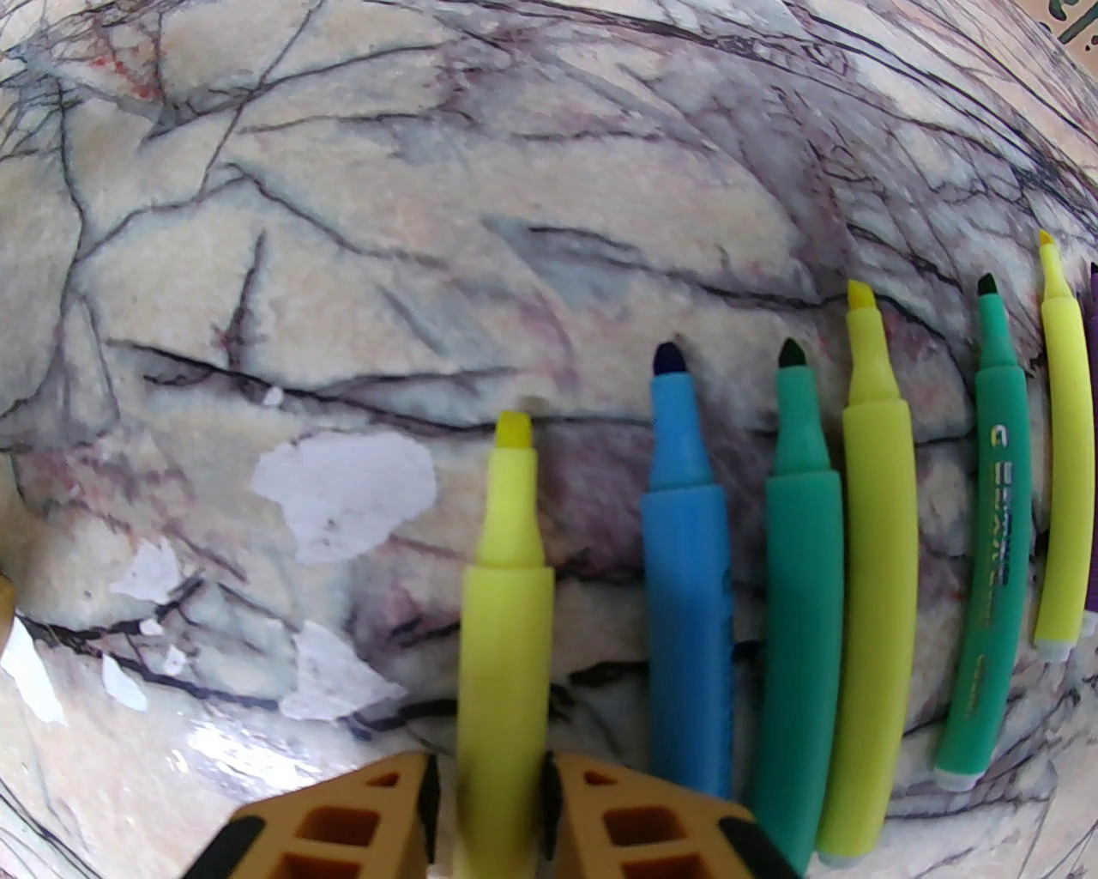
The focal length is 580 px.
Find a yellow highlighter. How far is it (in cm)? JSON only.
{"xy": [506, 602], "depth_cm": 8.6}
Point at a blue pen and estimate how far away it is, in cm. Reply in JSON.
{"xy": [686, 558], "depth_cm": 8.8}
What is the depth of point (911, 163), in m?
0.108
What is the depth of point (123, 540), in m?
0.107
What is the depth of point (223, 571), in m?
0.105
